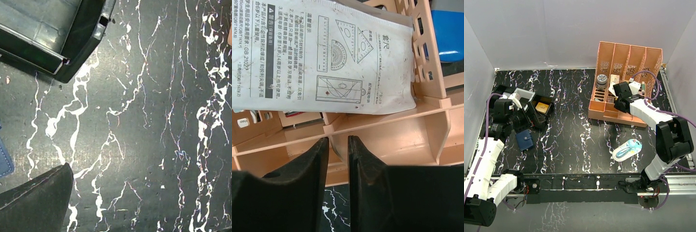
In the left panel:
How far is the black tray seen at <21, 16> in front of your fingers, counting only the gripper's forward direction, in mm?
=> ~170 millimeters
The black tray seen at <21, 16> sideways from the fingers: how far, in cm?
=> Left 12.7 centimeters
